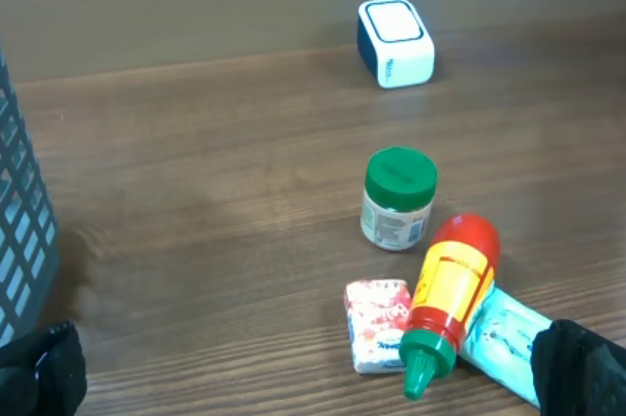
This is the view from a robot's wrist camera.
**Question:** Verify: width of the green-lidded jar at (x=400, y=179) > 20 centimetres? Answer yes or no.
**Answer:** no

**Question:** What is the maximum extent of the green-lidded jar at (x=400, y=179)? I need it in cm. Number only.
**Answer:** 10

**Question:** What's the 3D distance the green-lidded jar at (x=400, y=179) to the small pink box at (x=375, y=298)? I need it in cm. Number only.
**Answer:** 11

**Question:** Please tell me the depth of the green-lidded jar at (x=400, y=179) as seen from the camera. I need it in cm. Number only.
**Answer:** 44

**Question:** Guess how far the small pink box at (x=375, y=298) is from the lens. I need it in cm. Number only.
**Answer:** 41

